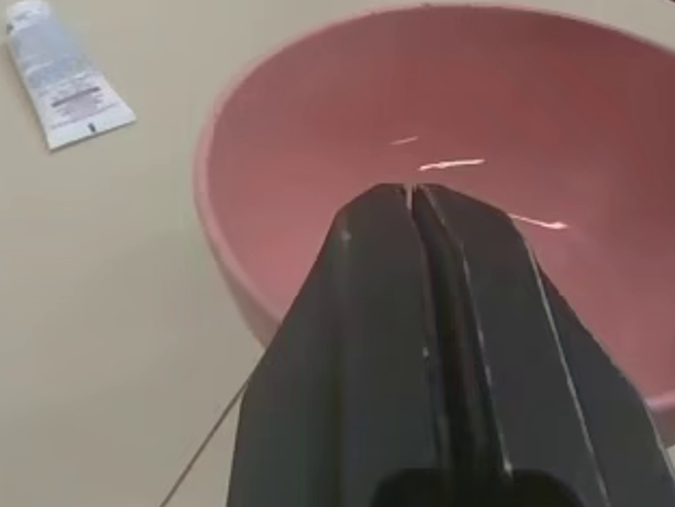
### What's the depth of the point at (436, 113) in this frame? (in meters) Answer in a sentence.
The estimated depth of the point at (436, 113) from the camera is 0.23 metres.

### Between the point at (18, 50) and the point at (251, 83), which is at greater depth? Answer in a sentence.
In terms of distance to the camera, between the point at (18, 50) and the point at (251, 83) the larger belongs to the point at (18, 50).

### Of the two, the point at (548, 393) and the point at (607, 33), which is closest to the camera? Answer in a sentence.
Between the point at (607, 33) and the point at (548, 393), the nearer to the camera turns out to be the point at (548, 393).

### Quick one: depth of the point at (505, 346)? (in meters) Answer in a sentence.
From the lens, the point at (505, 346) is about 0.07 metres away.

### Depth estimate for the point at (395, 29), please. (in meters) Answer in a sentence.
Looking through the camera, the point at (395, 29) is about 0.23 metres away.

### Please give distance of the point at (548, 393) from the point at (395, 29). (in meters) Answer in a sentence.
From the point at (548, 393) to the point at (395, 29) it is 0.18 metres.

